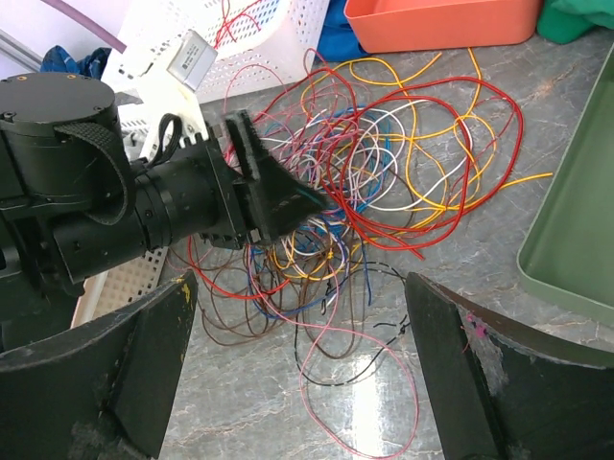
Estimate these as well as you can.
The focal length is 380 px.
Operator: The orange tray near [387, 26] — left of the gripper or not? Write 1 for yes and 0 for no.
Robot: 0
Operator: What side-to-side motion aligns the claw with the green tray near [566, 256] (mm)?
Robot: 201 mm to the right
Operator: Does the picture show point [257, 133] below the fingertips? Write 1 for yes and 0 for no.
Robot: 0
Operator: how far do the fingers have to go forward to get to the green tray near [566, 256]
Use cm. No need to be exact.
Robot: 9 cm
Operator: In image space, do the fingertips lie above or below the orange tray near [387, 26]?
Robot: below
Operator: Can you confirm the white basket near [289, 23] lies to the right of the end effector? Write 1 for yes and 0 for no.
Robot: 0
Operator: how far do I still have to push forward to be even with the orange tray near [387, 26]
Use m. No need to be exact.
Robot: 0.33 m
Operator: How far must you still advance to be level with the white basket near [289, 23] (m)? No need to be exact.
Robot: 0.32 m
